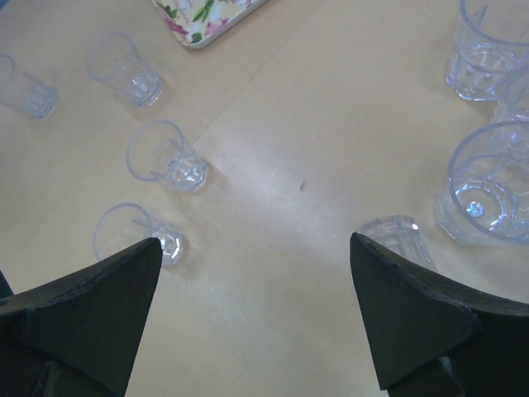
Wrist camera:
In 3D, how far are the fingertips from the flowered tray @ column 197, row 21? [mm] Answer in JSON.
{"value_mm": 398}
